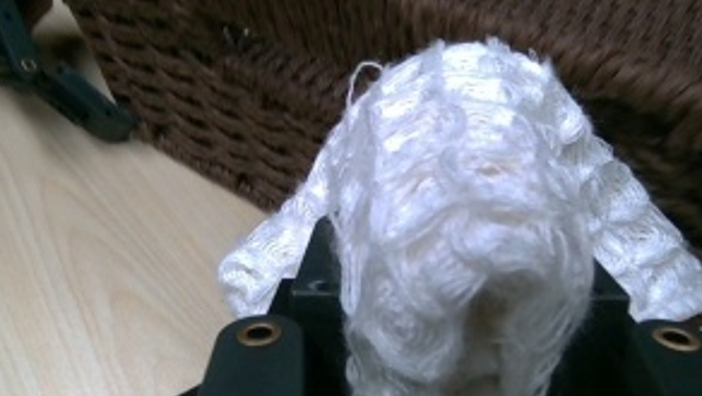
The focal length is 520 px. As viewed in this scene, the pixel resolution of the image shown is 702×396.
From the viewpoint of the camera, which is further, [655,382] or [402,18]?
[402,18]

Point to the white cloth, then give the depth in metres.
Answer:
(477, 238), 0.062 metres

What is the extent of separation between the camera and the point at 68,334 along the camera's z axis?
7.86 inches

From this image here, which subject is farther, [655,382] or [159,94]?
[159,94]

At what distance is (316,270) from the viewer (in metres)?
0.08

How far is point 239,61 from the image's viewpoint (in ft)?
0.59

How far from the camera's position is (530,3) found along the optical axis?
337mm

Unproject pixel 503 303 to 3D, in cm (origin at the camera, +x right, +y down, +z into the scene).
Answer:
(1.9, 1.3, 6.4)

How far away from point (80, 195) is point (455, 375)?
228 mm

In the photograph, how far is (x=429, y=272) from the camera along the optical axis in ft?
0.21

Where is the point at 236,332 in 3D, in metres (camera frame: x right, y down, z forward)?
(-0.015, 0.018, 0.069)

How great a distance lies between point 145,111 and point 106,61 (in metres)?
0.03

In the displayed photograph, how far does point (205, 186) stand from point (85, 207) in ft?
0.17

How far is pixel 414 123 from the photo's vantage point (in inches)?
3.05

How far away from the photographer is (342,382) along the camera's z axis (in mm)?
76

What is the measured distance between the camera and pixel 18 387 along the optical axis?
0.19 metres

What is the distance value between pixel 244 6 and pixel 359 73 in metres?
0.04

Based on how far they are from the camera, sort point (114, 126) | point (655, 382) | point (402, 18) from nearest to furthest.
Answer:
point (655, 382) → point (402, 18) → point (114, 126)
